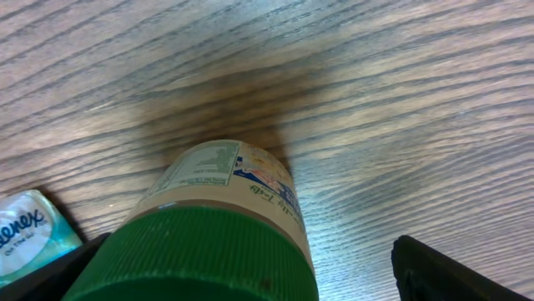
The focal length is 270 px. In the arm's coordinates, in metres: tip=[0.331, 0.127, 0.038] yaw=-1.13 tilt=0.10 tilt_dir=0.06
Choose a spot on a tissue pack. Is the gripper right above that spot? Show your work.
Tissue pack: pixel (24, 230)
Going straight down, the gripper lands at: (261, 188)
Offset right in the image ≈ -0.103 m
Offset up in the image ≈ -0.008 m
Image right, in the arm's axes = (cos(yaw), sin(yaw)) = (cos(-1.13), sin(-1.13)) = (0.427, -0.904)
Image up, in the arm's axes = (-sin(yaw), cos(yaw)) = (0.904, 0.427)
Move = offset right · image right + offset up · image up = -0.103 · (0.427, -0.904) + (-0.008) · (0.904, 0.427) = (-0.051, 0.090) m
Goal = tip + move = (0.331, 0.127) + (-0.051, 0.090) = (0.280, 0.217) m
Length of the move = √((-0.051)² + 0.090²) = 0.103 m
Lined up (within 0.02 m)? 0.103 ≥ 0.02, so no
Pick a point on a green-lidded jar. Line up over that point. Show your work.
Green-lidded jar: pixel (225, 250)
Going straight down, the gripper lands at: (261, 188)
Offset right in the image ≈ -0.009 m
Offset up in the image ≈ 0.023 m, after correcting for the viewing angle (in raw pixels, the point is below the landing spot)
Image right, in the arm's axes = (cos(yaw), sin(yaw)) = (cos(-1.13), sin(-1.13)) = (0.427, -0.904)
Image up, in the arm's axes = (-sin(yaw), cos(yaw)) = (0.904, 0.427)
Move = offset right · image right + offset up · image up = -0.009 · (0.427, -0.904) + 0.023 · (0.904, 0.427) = (0.017, 0.018) m
Goal = tip + move = (0.331, 0.127) + (0.017, 0.018) = (0.348, 0.145) m
Length of the move = √(0.017² + 0.018²) = 0.025 m
Lined up to begin with (within 0.02 m)? 0.025 ≥ 0.02, so no
